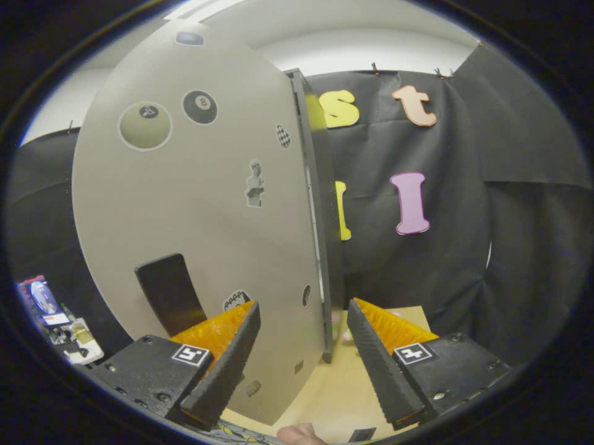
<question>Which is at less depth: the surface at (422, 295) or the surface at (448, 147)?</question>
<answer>the surface at (448, 147)</answer>
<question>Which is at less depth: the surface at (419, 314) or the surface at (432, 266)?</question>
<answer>the surface at (419, 314)</answer>
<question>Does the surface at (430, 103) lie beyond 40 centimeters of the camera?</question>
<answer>yep</answer>
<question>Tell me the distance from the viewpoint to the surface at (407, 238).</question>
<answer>88 centimeters</answer>
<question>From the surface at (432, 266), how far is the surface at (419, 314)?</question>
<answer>32 centimeters</answer>
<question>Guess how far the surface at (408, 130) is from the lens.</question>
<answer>78 centimeters</answer>
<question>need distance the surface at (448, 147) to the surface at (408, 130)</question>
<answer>23 centimeters</answer>
